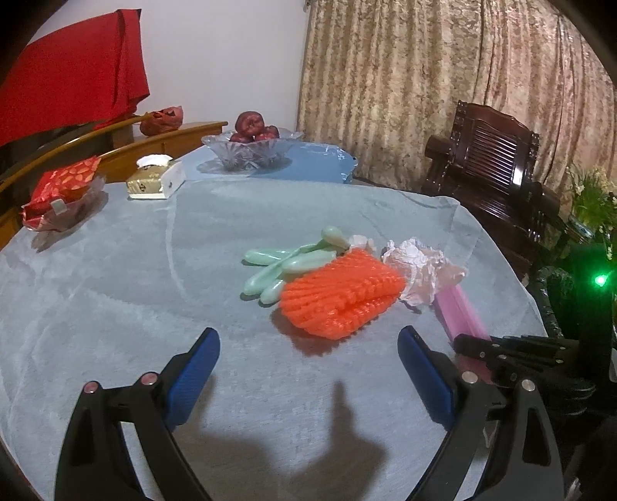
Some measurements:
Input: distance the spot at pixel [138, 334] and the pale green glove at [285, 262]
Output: 160 mm
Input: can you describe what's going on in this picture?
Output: a gripper with two dark fingers and blue pads is reaching over a table covered in a grey-blue cloth, with a bright orange ridged item, something pale green and rubbery, and some crumpled white material in the middle. another dark device with a green light is at the right edge. behind the table there's a bowl of red fruit, a dark wooden chair and patterned curtains.
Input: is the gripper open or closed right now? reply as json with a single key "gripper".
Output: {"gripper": "open"}
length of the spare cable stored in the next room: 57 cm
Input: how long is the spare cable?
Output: 57 cm
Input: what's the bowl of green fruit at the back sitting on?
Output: the fruit is actually red, and its bowl is sitting on a blue covered surface.
